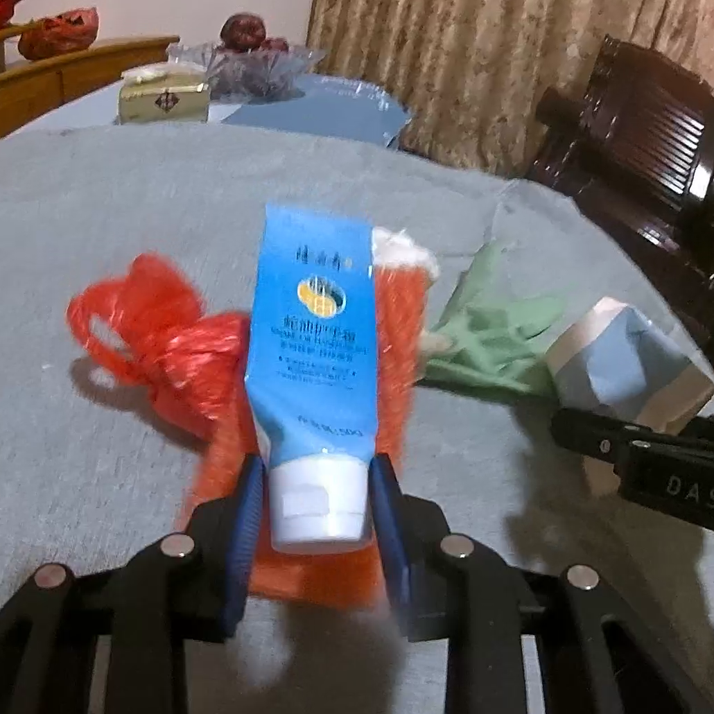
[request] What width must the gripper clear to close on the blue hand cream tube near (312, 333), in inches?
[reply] 1.6 in
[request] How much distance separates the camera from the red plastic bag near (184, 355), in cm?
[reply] 14.1 cm
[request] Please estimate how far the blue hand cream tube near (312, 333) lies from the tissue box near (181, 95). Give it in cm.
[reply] 47.3 cm
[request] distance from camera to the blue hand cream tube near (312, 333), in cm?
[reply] 13.3 cm
